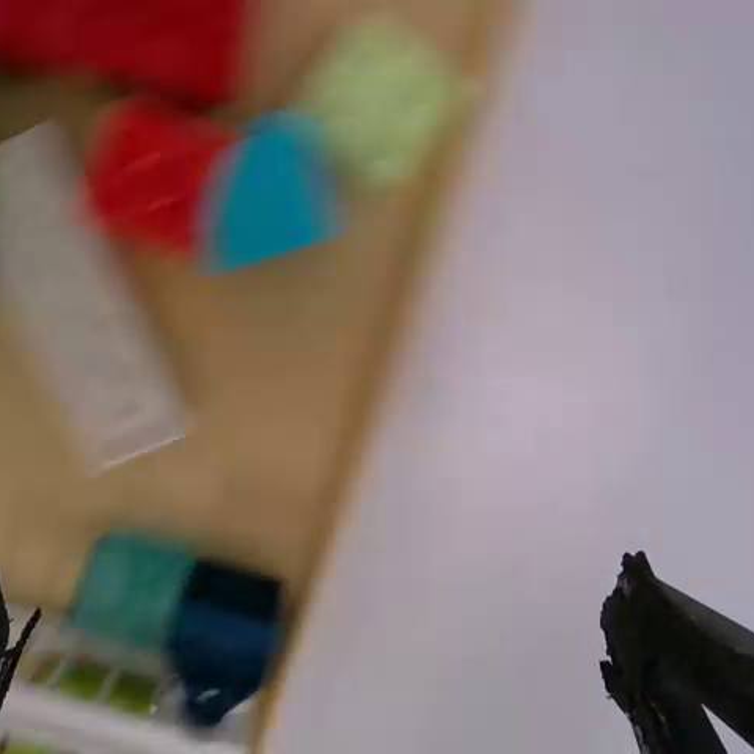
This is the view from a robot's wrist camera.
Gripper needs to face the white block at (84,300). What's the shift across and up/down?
The offset is 6.3 cm left and 1.6 cm up.
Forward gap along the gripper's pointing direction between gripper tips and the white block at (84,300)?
Still 9.9 cm.
